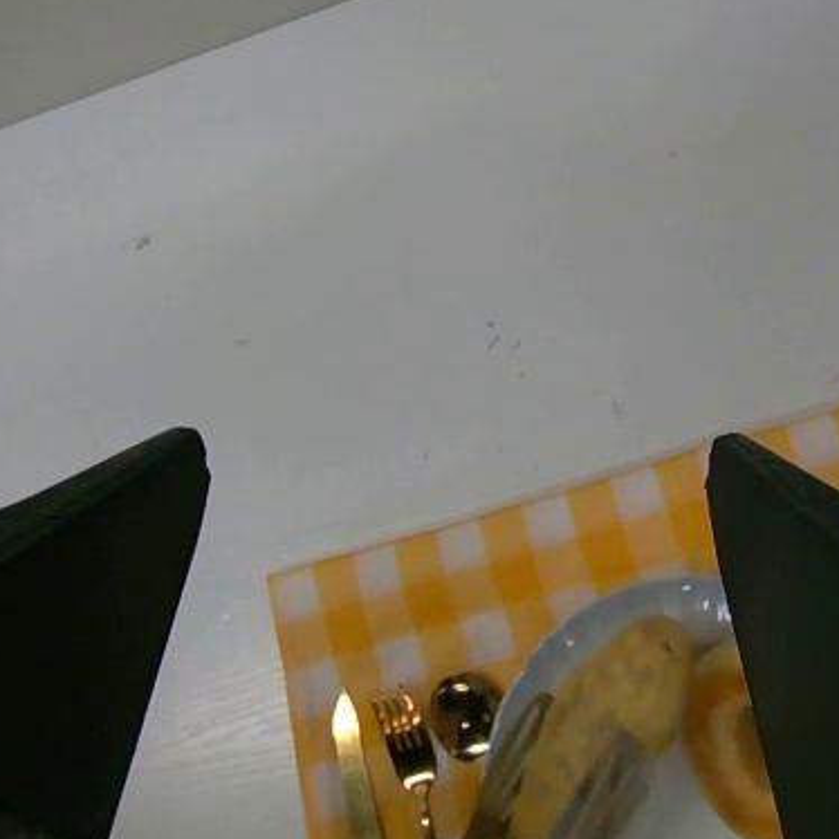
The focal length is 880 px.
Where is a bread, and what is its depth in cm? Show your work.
Location: (723, 739)
Edges: (703, 661), (745, 837)
Span in the image = sqrt((745 - 703)**2 + (837 - 661)**2) = 181 px
True span ~ 7.8 cm
Distance = focal length * true span / span in the image = 880 * 7.8 / 181 = 37.9 cm
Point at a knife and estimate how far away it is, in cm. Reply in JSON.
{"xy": [364, 822], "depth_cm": 46.2}
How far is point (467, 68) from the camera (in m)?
0.609
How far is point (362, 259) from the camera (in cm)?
58.0
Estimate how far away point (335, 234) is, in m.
0.591
